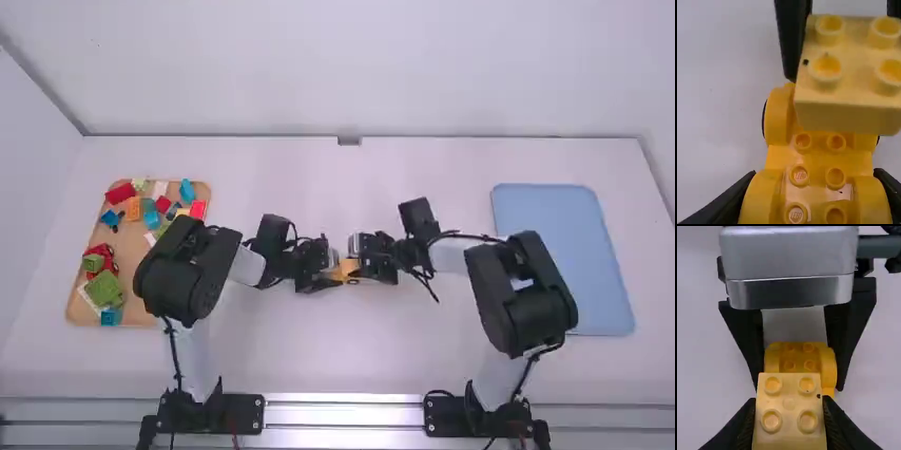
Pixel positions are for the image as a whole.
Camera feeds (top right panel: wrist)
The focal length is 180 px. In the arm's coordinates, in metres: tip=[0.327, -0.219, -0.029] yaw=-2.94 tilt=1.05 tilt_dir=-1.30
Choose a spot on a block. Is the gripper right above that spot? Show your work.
Block: pixel (857, 112)
Where the gripper would land: (815, 179)
Offset right in the picture: about 0.018 m
Offset up in the picture: about 0.005 m
Picture right, in the arm's axes = (cos(yaw), sin(yaw)) = (cos(-2.94), sin(-2.94)) = (-0.980, -0.200)
Picture up, in the arm's axes = (-sin(yaw), cos(yaw)) = (0.200, -0.980)
Move = offset right * picture right + offset up * picture up = 0.018 * (-0.980, -0.200) + 0.005 * (0.200, -0.980) = (-0.017, -0.009) m
Target = tip + move = (0.327, -0.219) + (-0.017, -0.009) = (0.310, -0.228) m
Distance to move = sqrt((-0.017)^2 + (-0.009)^2) = 0.019 m
Lined up (within 0.02 m)? 0.019 < 0.02, so yes
